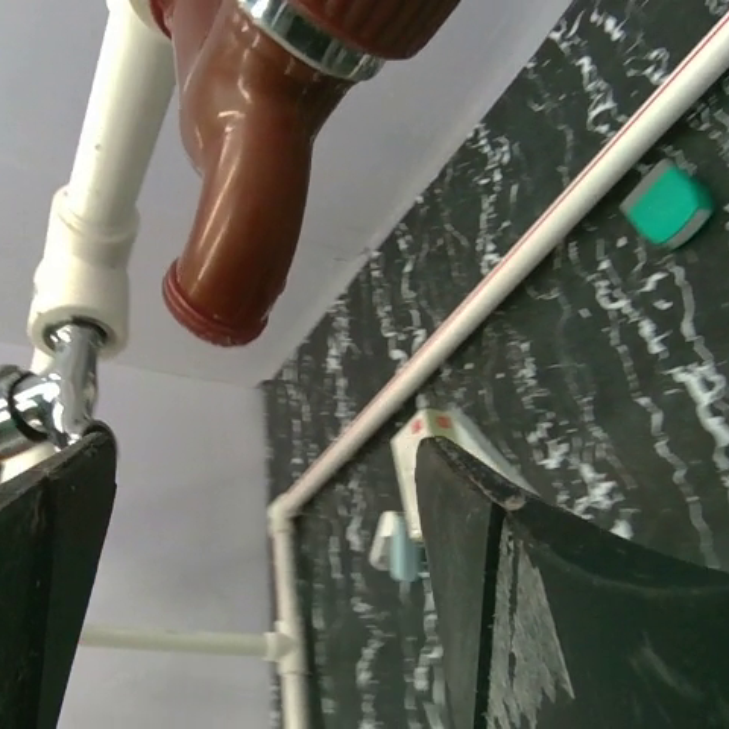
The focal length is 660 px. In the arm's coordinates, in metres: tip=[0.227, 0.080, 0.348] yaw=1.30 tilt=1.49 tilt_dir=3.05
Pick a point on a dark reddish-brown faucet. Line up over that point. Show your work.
Dark reddish-brown faucet: at (275, 56)
Where the gripper would land: right of the picture
Offset right in the picture ≈ 0.069 m (measured in the arm's xy plane; from this camera angle, the point appears left of the landing spot)
Offset up in the picture ≈ 0.035 m
Picture right, in the arm's axes = (cos(yaw), sin(yaw)) = (cos(1.30), sin(1.30)) = (0.267, 0.964)
Picture up, in the arm's axes = (-sin(yaw), cos(yaw)) = (-0.964, 0.267)
Move = offset right × picture right + offset up × picture up = 0.069 × (0.267, 0.964) + 0.035 × (-0.964, 0.267) = (-0.015, 0.076) m
New position = tip + move = (0.227, 0.080) + (-0.015, 0.076) = (0.212, 0.156) m
Length of the move = √((-0.015)² + 0.076²) = 0.077 m
Lined up before the move (within 0.02 m)? 0.077 ≥ 0.02, so no
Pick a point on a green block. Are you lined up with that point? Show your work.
Green block: at (669, 204)
Where the gripper would land: right of the picture
Offset right in the picture ≈ -0.063 m
Offset up in the picture ≈ 0.250 m
Picture right, in the arm's axes = (cos(yaw), sin(yaw)) = (cos(1.30), sin(1.30)) = (0.267, 0.964)
Picture up, in the arm's axes = (-sin(yaw), cos(yaw)) = (-0.964, 0.267)
Move = offset right × picture right + offset up × picture up = -0.063 × (0.267, 0.964) + 0.250 × (-0.964, 0.267) = (-0.258, 0.006) m
New position = tip + move = (0.227, 0.080) + (-0.258, 0.006) = (-0.031, 0.086) m
Length of the move = √((-0.258)² + 0.006²) = 0.258 m
Lined up (within 0.02 m)? 0.258 ≥ 0.02, so no
